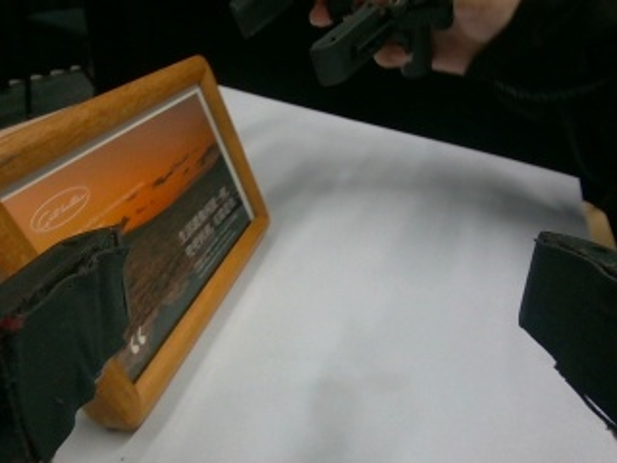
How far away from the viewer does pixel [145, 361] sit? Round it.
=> About 18 centimetres.
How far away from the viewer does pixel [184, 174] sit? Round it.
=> About 22 centimetres.
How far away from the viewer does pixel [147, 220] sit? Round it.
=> About 20 centimetres.
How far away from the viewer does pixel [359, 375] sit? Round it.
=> About 22 centimetres.
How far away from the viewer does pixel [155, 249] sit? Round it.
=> About 20 centimetres.
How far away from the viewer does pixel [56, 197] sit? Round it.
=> About 15 centimetres.
